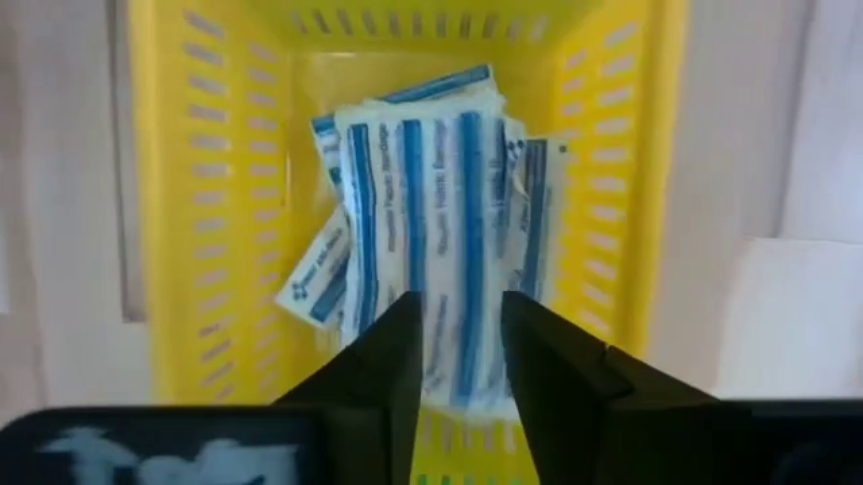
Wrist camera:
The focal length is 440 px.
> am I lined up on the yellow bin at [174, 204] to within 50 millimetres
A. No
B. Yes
A
